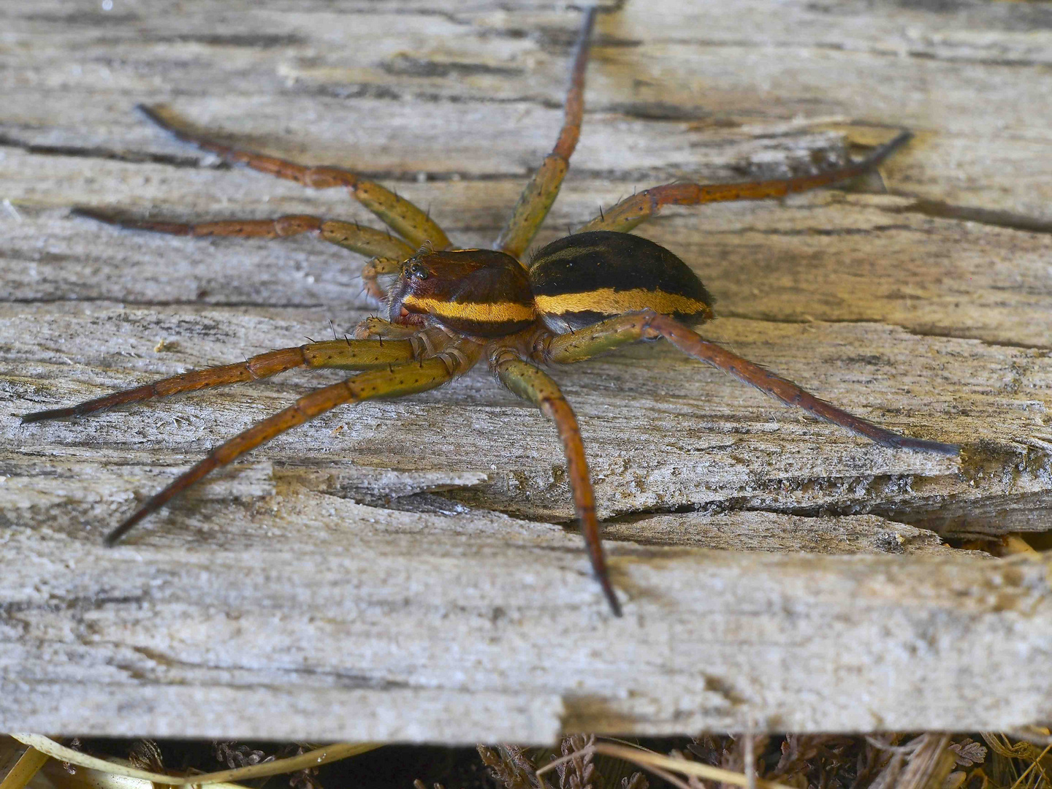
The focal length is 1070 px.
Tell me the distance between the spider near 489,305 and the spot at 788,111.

Close to 2.6 cm.

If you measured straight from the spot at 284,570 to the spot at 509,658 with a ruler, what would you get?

Estimated: 1.0 cm.

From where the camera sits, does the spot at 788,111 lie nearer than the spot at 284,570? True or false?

false

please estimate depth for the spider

That's 5.8 cm.

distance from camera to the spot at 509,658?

It's roughly 4.4 cm from the lens.

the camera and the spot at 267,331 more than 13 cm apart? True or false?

false

